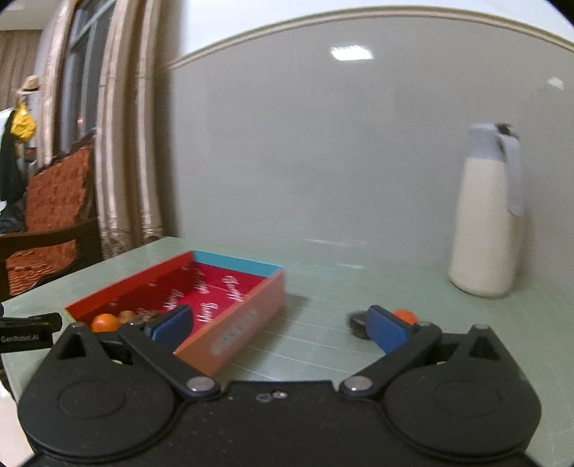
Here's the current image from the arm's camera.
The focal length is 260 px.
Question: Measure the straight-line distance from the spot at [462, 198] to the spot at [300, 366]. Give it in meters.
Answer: 0.336 metres

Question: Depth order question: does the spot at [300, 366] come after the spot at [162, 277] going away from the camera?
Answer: No

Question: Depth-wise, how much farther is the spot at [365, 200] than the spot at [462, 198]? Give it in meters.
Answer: 0.165 metres

